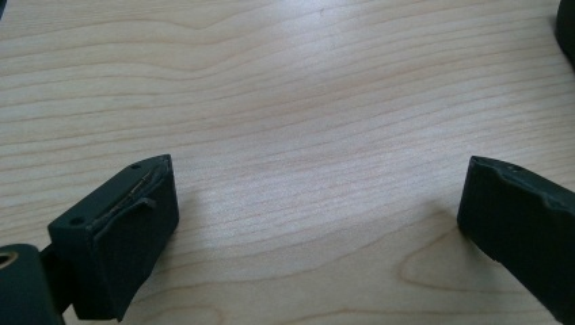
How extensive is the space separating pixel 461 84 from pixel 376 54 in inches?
1.43

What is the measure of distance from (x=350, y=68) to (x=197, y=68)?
0.064 metres

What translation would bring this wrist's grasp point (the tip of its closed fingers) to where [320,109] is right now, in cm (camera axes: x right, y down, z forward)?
(0.3, -2.3, 0.3)

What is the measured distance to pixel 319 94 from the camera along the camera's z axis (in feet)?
0.384

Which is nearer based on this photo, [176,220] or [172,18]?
[176,220]

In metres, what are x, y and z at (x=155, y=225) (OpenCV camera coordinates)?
(-0.034, 0.016, 0.075)

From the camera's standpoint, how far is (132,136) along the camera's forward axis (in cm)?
11.0

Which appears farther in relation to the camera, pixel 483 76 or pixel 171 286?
pixel 483 76

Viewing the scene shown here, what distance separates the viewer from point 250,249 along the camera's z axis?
93 millimetres

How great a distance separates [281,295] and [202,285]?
2.4cm

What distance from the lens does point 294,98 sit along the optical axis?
116 mm

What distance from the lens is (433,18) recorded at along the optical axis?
0.442 feet

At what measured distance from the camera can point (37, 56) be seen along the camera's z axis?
0.127 metres

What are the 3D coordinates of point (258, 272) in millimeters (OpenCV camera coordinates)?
(-9, 34, 90)

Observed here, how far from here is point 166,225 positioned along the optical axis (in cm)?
8.0

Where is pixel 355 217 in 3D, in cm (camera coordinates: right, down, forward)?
(2.2, 1.8, 9.7)

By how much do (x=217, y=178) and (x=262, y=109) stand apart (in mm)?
32

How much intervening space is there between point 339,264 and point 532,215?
0.050 metres

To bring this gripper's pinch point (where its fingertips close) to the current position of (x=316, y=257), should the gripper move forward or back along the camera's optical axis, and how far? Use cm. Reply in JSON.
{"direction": "back", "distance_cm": 2.0}

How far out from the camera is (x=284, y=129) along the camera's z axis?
11.1 cm

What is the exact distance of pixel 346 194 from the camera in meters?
0.100

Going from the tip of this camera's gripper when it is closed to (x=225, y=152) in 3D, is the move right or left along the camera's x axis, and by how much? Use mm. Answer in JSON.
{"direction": "left", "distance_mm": 32}

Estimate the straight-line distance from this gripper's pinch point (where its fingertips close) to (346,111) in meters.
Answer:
0.025

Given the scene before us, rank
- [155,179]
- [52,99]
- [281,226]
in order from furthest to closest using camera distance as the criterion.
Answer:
[52,99], [281,226], [155,179]

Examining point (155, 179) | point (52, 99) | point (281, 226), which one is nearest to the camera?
point (155, 179)

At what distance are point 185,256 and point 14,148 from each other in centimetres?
7.9

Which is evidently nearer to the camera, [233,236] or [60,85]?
[233,236]
